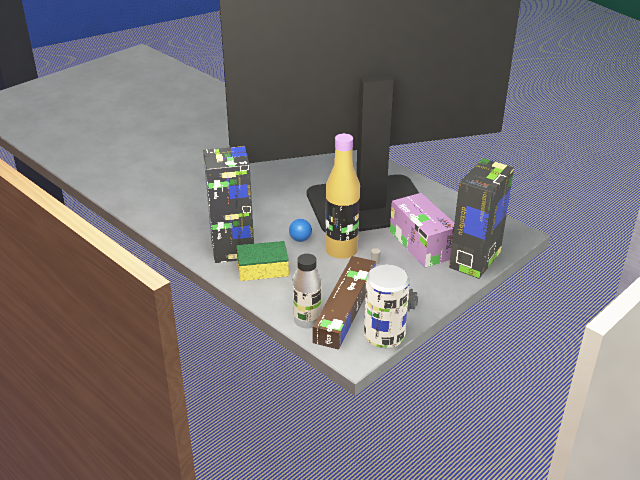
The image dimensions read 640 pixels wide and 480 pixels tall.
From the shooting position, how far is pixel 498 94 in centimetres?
156.2

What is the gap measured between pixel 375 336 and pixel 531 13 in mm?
4167

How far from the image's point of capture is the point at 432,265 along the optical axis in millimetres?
1480

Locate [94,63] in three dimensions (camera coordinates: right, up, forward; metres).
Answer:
(-0.597, 0.467, 2.189)

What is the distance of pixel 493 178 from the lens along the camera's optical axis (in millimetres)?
1379

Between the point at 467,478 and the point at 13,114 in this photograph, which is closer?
the point at 13,114

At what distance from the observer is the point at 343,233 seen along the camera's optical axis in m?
1.46

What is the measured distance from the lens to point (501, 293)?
2.83 metres

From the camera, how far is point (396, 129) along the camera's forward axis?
155.0 cm

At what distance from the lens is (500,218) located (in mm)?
1439

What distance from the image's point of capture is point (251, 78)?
4.655ft

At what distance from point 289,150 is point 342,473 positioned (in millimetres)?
1060

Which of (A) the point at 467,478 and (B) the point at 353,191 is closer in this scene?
(B) the point at 353,191

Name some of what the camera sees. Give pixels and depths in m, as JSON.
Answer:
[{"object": "monitor", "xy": [363, 81], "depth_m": 1.452}]

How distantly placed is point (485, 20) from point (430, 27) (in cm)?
10.3

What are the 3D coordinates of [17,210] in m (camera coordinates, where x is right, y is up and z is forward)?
(-0.373, 0.036, 1.019)

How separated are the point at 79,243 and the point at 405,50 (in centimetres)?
76.3

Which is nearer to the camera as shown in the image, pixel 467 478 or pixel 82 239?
pixel 82 239
